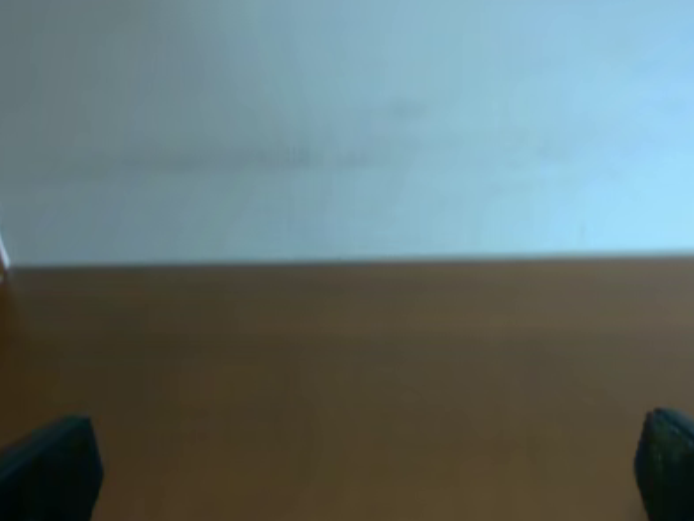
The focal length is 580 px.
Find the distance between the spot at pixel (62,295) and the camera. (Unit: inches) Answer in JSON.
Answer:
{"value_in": 26}
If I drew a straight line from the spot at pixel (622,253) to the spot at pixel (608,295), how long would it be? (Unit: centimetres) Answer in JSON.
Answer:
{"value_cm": 10}
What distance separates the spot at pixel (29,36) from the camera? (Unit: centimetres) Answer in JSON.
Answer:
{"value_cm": 61}
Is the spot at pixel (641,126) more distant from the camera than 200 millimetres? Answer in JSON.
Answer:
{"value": true}
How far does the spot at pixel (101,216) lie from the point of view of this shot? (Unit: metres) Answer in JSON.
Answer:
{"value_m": 0.69}
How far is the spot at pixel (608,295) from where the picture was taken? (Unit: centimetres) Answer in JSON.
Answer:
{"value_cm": 54}
